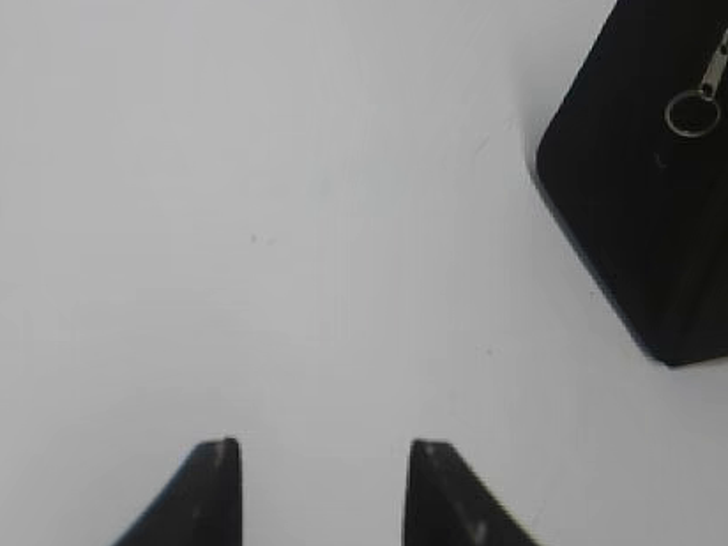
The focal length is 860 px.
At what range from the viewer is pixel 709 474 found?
0.301m

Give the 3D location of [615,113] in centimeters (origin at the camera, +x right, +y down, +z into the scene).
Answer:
(9.5, -6.1, 33.9)

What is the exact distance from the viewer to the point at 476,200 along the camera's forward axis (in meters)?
0.382

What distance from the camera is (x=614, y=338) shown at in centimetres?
33.7

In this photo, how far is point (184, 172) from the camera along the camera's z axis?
14.68 inches

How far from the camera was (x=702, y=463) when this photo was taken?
11.96 inches

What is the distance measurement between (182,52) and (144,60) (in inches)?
0.81

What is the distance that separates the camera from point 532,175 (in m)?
0.398

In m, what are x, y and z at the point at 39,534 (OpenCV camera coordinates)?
(-0.097, 0.079, 0.256)

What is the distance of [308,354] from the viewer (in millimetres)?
314

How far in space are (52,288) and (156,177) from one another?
0.073 m

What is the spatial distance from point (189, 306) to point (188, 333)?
0.50 inches

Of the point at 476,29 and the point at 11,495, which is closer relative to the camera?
the point at 11,495

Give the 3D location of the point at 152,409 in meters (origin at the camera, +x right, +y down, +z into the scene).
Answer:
(-0.072, 0.046, 0.290)

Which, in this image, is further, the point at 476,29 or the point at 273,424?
the point at 476,29

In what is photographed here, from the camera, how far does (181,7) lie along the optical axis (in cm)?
46.2

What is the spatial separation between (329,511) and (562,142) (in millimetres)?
189

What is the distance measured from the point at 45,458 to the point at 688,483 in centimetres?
21.1

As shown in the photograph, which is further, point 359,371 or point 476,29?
point 476,29

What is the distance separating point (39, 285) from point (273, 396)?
0.329 feet

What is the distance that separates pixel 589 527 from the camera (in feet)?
0.923
